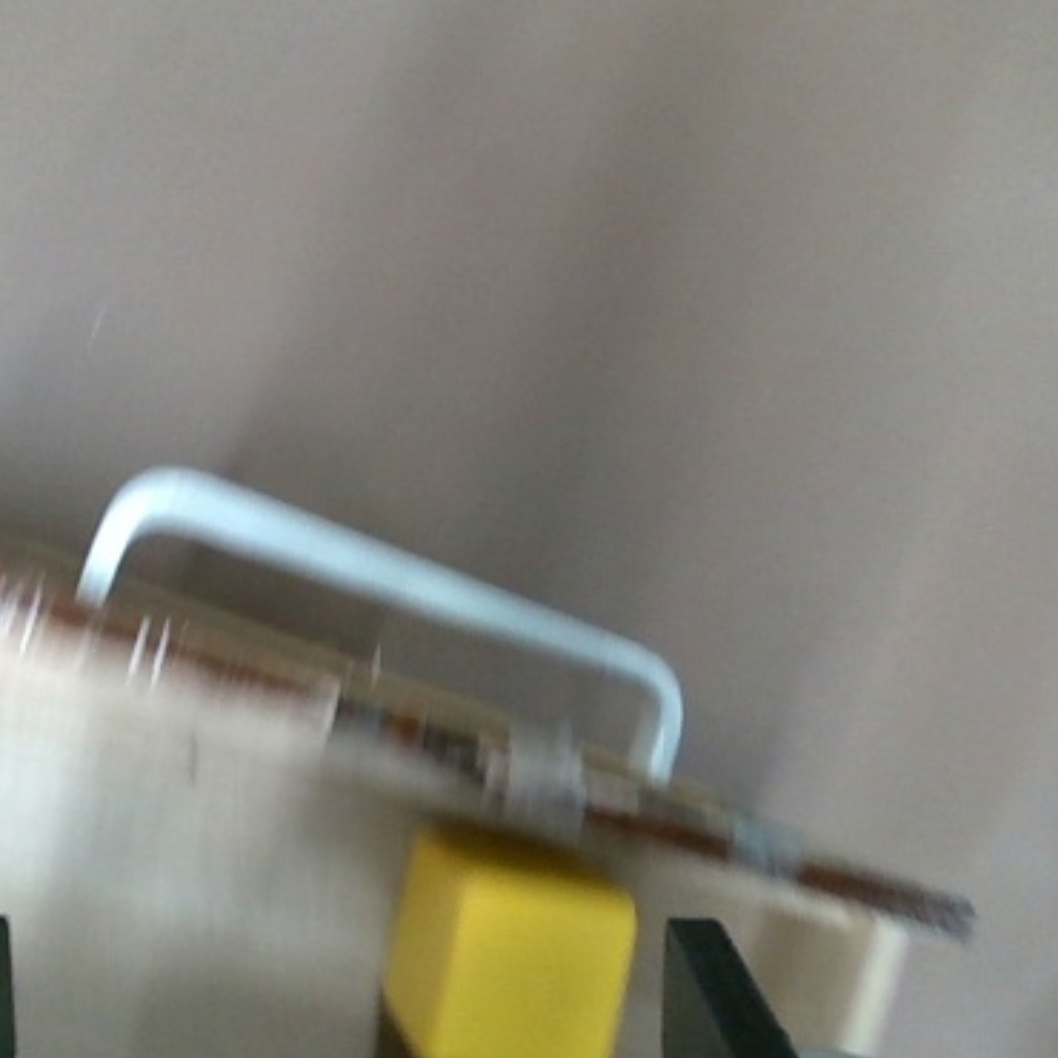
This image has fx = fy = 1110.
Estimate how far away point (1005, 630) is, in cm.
52.3
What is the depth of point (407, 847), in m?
0.310
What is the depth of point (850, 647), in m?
0.502
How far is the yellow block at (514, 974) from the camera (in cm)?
29.6
